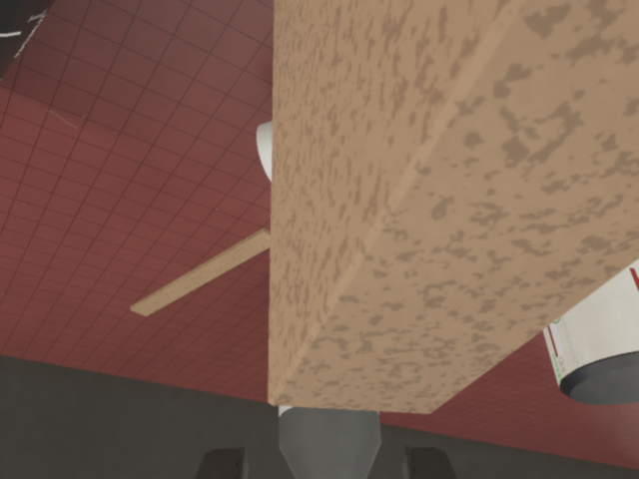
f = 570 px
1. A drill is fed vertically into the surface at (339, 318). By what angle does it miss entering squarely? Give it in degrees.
0
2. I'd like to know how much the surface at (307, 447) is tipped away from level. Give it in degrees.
62
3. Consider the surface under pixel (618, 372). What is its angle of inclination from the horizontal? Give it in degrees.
2
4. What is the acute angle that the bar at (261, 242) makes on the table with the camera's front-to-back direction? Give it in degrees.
50
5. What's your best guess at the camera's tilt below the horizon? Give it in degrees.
34
